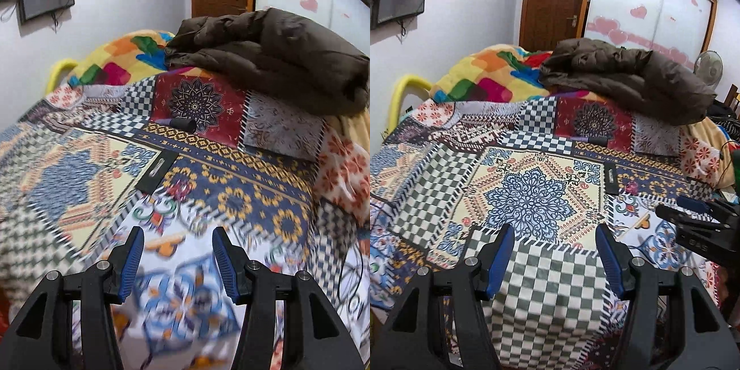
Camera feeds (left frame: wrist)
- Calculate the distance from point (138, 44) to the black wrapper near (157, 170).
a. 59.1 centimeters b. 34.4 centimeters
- a
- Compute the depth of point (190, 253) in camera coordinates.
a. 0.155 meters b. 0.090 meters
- a
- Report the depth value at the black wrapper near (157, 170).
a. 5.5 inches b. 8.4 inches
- b
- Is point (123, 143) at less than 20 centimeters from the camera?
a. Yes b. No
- b
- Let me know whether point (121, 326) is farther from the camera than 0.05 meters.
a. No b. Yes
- b
